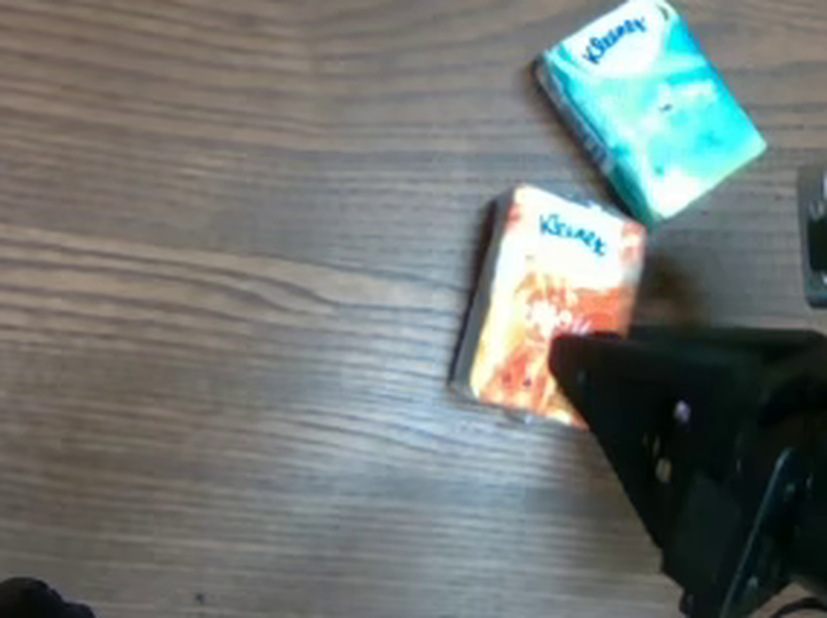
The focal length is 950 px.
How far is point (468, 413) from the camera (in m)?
0.337
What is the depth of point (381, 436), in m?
0.330
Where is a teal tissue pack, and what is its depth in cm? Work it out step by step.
Pixel: (631, 82)
Endpoints: (593, 24), (705, 190)
Size in the image = sqrt((705 - 593)**2 + (190 - 24)**2) = 200 px
Physical size ~ 7.2 cm
Distance = focal length * physical size / size in the image = 950 * 7.2 / 200 = 34.2 cm
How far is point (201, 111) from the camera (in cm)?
33.0
